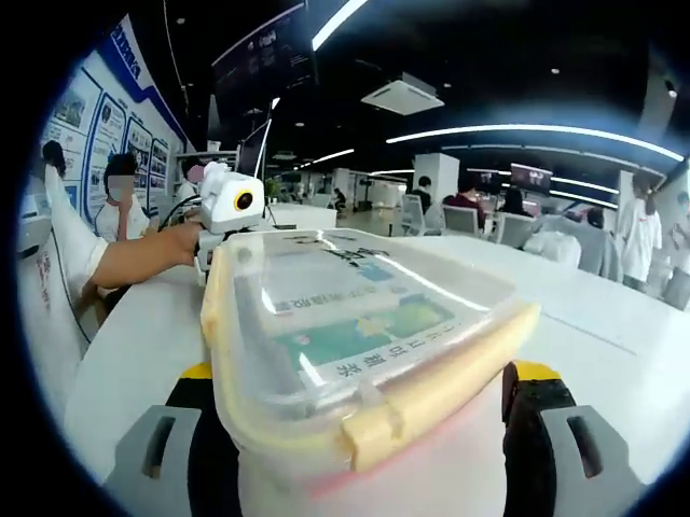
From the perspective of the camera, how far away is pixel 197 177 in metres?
1.850

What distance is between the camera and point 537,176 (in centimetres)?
229.7

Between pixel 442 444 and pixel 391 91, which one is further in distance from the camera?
pixel 391 91

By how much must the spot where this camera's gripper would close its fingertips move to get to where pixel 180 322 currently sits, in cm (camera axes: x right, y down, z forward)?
(-21.7, 1.2, 5.9)

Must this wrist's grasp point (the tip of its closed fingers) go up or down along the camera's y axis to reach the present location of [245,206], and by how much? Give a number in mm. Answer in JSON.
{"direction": "up", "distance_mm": 126}

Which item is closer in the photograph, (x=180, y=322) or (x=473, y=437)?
(x=473, y=437)

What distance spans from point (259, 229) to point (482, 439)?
330mm

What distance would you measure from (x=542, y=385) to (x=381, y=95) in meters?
3.808

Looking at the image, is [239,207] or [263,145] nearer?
[239,207]

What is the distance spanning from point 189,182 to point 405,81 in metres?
2.998

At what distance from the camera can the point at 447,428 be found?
0.112m

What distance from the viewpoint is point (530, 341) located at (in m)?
0.201

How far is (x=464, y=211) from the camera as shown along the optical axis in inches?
85.96

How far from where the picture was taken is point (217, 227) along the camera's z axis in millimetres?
233

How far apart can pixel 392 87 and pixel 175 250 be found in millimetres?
3472

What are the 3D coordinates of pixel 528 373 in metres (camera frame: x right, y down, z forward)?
(0.077, 0.052, 0.077)

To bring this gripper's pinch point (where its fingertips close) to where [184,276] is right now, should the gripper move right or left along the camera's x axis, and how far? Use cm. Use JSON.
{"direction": "left", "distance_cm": 32.5}

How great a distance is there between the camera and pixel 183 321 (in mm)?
191

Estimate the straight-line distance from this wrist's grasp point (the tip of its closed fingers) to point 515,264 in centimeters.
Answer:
60.6

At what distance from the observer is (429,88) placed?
8.552 ft

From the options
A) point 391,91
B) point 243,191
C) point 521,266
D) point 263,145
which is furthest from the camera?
point 391,91

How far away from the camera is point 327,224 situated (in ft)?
6.880

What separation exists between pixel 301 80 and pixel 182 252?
0.662 meters

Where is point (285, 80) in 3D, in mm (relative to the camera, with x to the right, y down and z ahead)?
(-272, -626, 559)

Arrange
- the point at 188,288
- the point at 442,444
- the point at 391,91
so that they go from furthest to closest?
the point at 391,91 > the point at 188,288 > the point at 442,444

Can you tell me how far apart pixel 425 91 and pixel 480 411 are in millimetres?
3703

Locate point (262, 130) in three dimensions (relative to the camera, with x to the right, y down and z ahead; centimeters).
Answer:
(-35.4, -45.8, 63.8)
